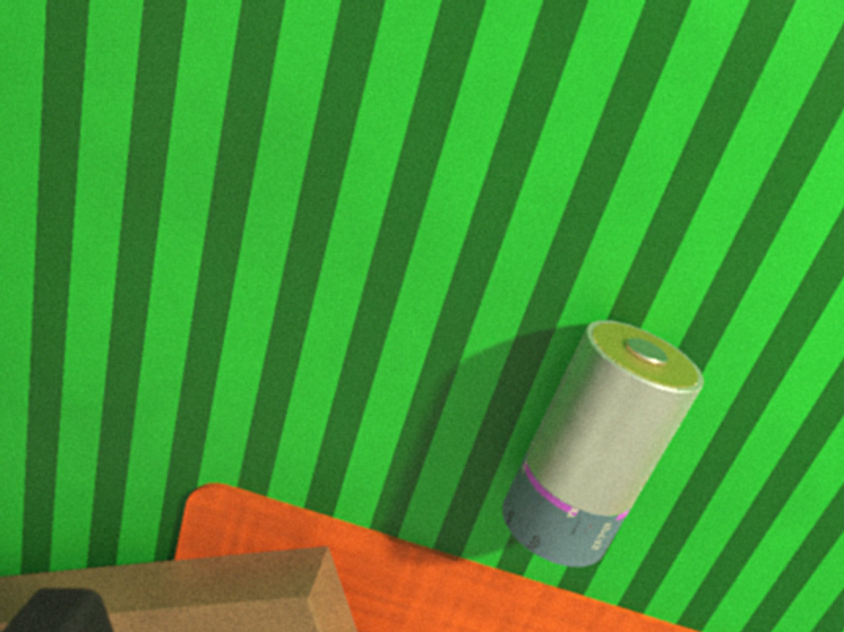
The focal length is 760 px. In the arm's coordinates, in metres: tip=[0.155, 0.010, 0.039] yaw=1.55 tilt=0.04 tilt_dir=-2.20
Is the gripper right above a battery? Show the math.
Battery: at (598, 442)
Where the gripper would land: (528, 273)
Error right in the image ≈ 0.018 m
Error up in the image ≈ -0.033 m
Image right, in the arm's axes = (cos(yaw), sin(yaw)) = (cos(1.55), sin(1.55)) = (0.021, 1.000)
Image up, in the arm's axes = (-sin(yaw), cos(yaw)) = (-1.000, 0.021)
Move = error right × image right + error up × image up = 0.018 × (0.021, 1.000) + (-0.033) × (-1.000, 0.021) = (0.033, 0.017) m
New position = tip + move = (0.155, 0.010) + (0.033, 0.017) = (0.188, 0.027) m
Distance to move = √(0.033² + 0.017²) = 0.037 m
Lined up (within 0.02 m)? 0.037 ≥ 0.02, so no
